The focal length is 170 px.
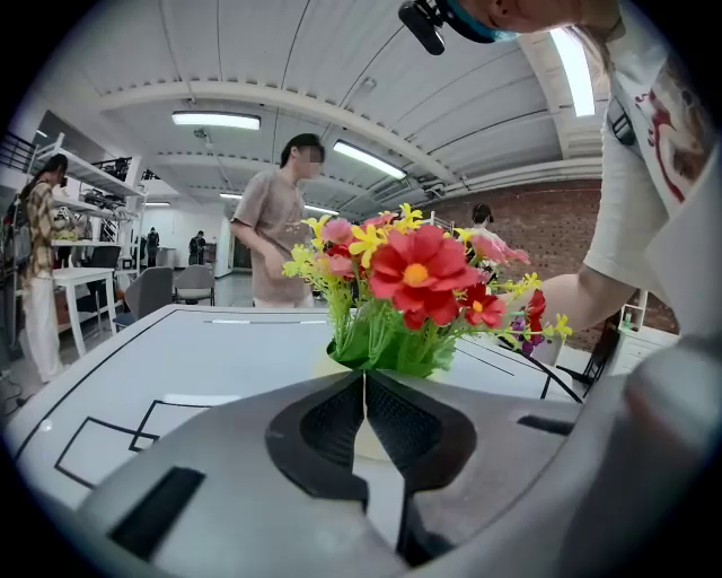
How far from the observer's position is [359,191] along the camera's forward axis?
4.045 m

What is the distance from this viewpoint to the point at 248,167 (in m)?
2.773

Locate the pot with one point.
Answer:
(325, 362)

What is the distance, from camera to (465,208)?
9.061 ft

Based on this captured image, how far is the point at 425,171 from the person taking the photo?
2.845 meters

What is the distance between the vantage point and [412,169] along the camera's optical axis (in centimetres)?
289.9

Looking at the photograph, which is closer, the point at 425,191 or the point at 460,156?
the point at 460,156

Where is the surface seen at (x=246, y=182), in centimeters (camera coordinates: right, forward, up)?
(-308.4, 357.6, 277.5)

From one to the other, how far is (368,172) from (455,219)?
205.7cm

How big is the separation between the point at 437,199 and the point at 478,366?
12.699 ft

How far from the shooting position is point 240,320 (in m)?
0.366

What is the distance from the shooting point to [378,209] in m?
4.705

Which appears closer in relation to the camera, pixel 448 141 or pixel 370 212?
pixel 448 141

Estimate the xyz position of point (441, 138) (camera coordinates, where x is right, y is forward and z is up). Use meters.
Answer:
(1.144, 1.888, 2.175)

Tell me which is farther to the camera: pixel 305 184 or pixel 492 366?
pixel 305 184

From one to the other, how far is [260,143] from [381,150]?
2.199m

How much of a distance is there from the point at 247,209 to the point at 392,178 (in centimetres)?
343.5

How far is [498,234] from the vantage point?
2.277 metres
